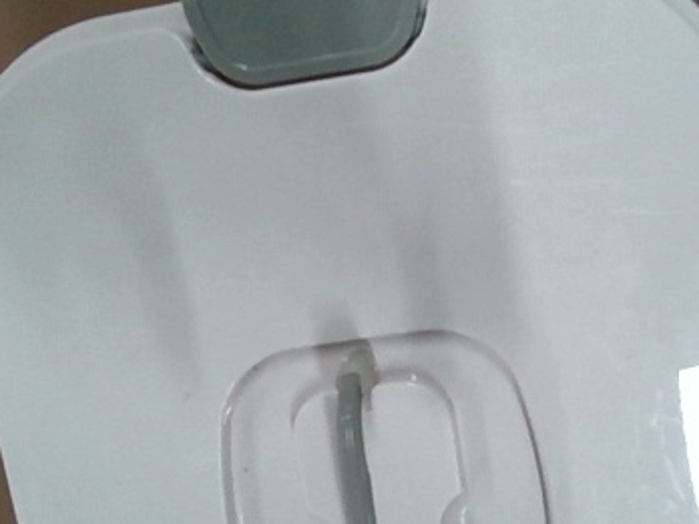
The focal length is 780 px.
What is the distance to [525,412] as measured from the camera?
0.725ft

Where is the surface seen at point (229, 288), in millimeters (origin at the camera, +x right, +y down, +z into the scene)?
(-34, 8, 228)

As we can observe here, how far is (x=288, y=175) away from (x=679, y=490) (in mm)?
145

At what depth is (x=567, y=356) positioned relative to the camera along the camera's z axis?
217mm

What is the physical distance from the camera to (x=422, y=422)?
22.6 cm

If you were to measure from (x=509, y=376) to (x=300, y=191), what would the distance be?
0.079 metres

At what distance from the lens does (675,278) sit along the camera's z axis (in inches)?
8.27

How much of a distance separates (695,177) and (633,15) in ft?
0.151

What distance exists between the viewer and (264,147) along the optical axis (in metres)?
0.221

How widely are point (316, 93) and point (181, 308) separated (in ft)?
0.238

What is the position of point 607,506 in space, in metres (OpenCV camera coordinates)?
(0.076, 0.072, 0.220)

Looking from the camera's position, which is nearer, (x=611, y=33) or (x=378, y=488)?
(x=611, y=33)

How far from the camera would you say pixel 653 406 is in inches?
8.46

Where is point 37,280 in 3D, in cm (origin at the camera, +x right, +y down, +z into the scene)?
(-9.1, 0.6, 23.5)

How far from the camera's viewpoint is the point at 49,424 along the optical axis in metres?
0.240

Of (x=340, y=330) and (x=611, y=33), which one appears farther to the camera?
(x=340, y=330)

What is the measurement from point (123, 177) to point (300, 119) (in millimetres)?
53

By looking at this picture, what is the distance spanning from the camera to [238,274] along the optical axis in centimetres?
22.7

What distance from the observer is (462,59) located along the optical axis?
211 mm

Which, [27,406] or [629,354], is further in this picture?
[27,406]

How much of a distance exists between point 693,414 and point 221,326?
139 millimetres
